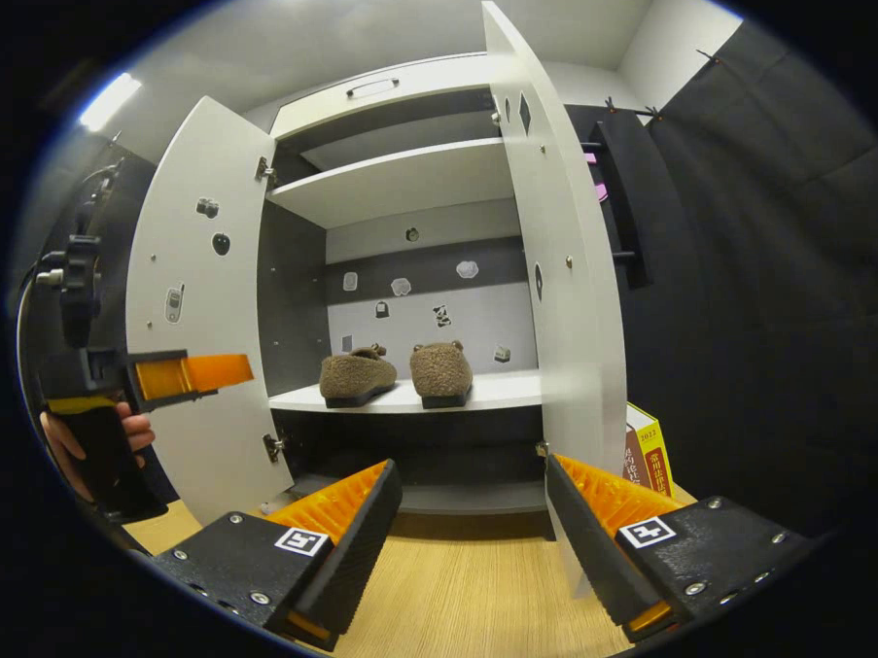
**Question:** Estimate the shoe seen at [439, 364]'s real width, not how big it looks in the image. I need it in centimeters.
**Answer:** 7.2

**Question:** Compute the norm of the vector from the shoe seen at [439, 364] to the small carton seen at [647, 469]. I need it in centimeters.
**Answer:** 40.0

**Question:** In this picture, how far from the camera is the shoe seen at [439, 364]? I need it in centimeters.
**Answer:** 36.5

